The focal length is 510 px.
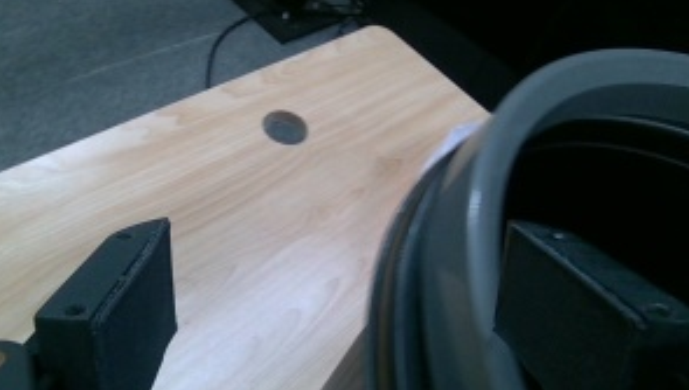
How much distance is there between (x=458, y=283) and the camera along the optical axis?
123 mm

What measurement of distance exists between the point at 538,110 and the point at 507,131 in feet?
0.082

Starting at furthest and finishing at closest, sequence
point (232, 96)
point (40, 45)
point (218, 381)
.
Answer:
point (40, 45) → point (232, 96) → point (218, 381)

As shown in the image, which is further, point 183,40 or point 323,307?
point 183,40

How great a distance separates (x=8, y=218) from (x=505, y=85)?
1298mm

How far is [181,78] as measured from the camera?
55.00 inches

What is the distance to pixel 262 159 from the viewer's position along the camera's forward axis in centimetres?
50.5

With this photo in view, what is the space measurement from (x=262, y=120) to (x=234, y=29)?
117.5 centimetres

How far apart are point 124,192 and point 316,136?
0.208m

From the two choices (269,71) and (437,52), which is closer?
(269,71)

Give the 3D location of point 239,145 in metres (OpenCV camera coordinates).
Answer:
(-0.106, -0.049, 0.507)

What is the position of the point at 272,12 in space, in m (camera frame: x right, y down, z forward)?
(-0.239, -0.593, 1.672)

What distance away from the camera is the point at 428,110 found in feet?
2.070

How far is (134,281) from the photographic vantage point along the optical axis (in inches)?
3.03

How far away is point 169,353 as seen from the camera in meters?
0.362

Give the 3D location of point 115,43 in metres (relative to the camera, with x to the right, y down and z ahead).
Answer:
(-0.651, -0.433, 1.405)

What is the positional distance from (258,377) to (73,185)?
0.755ft

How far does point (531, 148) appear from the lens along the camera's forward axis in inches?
8.64

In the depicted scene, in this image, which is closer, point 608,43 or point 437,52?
point 608,43

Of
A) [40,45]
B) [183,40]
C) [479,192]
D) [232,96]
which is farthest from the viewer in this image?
[183,40]

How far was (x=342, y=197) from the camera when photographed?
1.665 ft

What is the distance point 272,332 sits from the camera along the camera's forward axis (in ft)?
1.307
